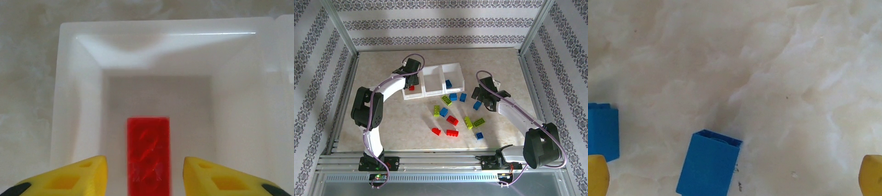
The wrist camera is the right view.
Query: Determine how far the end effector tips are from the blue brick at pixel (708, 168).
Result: 0.07 meters
